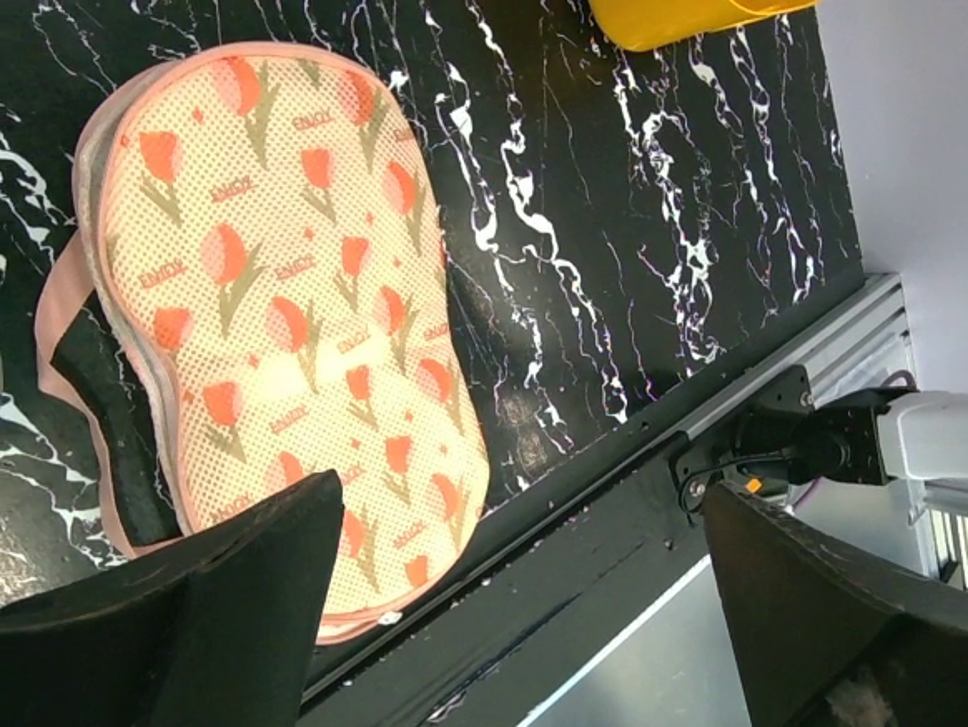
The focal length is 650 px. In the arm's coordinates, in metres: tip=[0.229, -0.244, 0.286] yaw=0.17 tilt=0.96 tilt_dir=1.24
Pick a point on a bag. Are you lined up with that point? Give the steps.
Bag: pixel (256, 248)
Spot straight below the gripper: (275, 412)
Offset right in the picture ≈ -0.009 m
Offset up in the picture ≈ 0.086 m
Picture right, in the arm's axes = (cos(yaw), sin(yaw)) = (cos(0.17), sin(0.17)) = (0.986, 0.169)
Picture up, in the arm's axes = (-sin(yaw), cos(yaw)) = (-0.169, 0.986)
Move = offset right × picture right + offset up × picture up = -0.009 × (0.986, 0.169) + 0.086 × (-0.169, 0.986) = (-0.023, 0.083) m
Target = tip + move = (0.229, -0.244) + (-0.023, 0.083) = (0.206, -0.161) m
Distance to move = √((-0.023)² + 0.083²) = 0.086 m
Lined up (within 0.02 m)? 0.086 ≥ 0.02, so no
